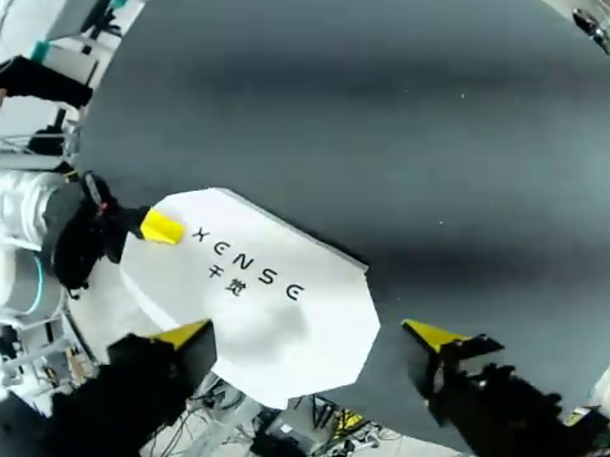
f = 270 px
Depth to the lid at pixel 258,304, please. (in millimeters)
Answer:
around 221 mm
Tell me the distance from the viewpoint to point 132,238. (in millimeters)
Answer:
around 248 mm
Can you tell me whether point 151,88 or point 212,400 is closer to the camera?
Answer:
point 151,88
What's the front-to-back distance from point 510,170 to point 229,31, relative to the camera (millimeters)?
Answer:
around 91 mm
What's the camera's distance to point 490,321 (millimeters)?
Answer:
around 252 mm
how far away is point 490,321 from the lid at pixel 258,304
(in millimeters)
Answer:
around 268 mm
Estimate the camera's range to point 134,160. (in millimeters)
Answer:
around 398 mm
Tell me the distance between point 212,400 and point 132,238. (in millimeters)
Answer:
around 1174 mm
